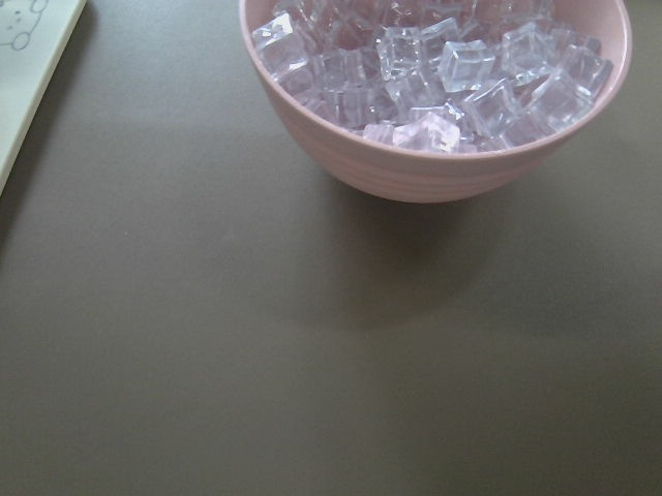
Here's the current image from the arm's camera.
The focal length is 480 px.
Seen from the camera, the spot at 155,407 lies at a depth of 0.254 m.
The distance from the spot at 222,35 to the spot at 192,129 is 0.088 m.
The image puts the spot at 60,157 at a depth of 0.319 m.
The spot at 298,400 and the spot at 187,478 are 0.066 m apart.
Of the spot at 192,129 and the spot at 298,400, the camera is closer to the spot at 298,400.
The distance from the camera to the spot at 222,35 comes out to 0.362 m.
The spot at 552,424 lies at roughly 0.258 m from the camera.
